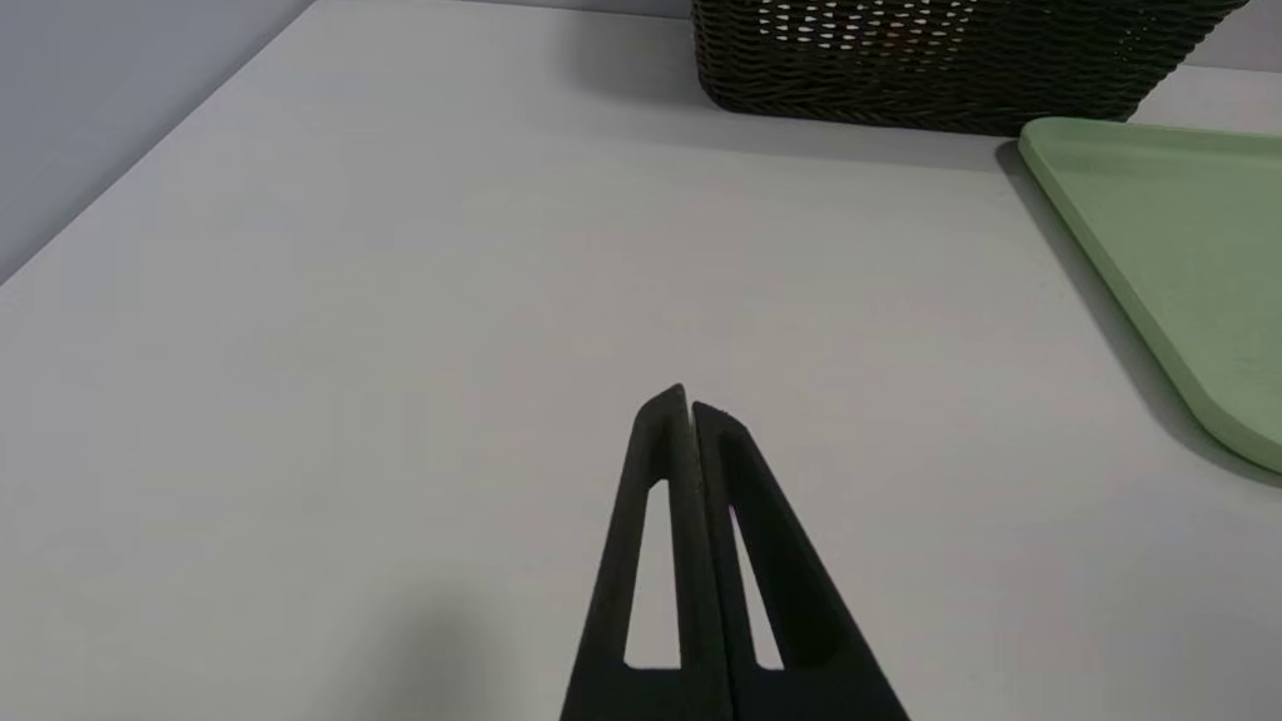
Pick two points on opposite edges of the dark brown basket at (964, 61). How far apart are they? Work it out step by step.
Physical size: about 23.9 cm
Edges: (699, 63), (1178, 63)
Size in the image = 1178 - 699 = 479 px
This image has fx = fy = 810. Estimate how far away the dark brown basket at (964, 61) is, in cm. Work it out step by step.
Distance from the camera = focal length * physical size / size in the image = 810 * 23.9 / 479 = 40.4 cm
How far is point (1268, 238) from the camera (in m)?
0.38
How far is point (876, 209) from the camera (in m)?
0.37
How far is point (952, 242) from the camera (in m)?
0.36
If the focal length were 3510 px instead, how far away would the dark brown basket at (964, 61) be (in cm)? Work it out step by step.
Distance from the camera = focal length * physical size / size in the image = 3510 * 23.9 / 479 = 175.1 cm
